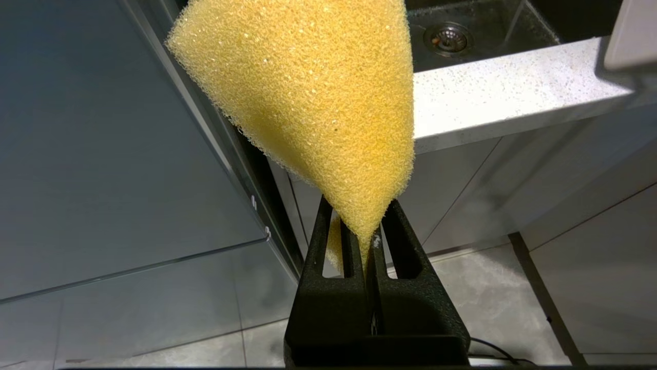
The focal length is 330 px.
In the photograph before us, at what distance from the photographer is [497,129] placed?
1.369ft

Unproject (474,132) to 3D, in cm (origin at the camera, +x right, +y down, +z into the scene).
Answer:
(17.8, -7.0, 40.9)

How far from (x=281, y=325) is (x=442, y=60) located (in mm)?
920

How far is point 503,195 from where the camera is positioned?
682mm

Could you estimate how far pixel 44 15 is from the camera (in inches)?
5.27

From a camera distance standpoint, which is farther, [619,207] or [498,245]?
[498,245]

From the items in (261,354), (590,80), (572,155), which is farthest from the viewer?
(261,354)

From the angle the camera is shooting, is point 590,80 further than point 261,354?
No

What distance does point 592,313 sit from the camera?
86.1cm

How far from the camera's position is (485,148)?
0.472 metres

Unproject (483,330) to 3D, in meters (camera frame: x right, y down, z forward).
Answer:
(0.493, 0.455, 1.060)

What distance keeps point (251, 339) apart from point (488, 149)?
3.087 ft

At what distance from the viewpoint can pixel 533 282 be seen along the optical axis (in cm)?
109.3

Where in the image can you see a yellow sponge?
(318,88)

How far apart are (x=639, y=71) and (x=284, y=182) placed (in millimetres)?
494

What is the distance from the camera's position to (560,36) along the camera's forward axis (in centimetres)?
72.1

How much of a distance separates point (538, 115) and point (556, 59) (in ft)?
0.328

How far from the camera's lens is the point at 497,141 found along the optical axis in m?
0.461
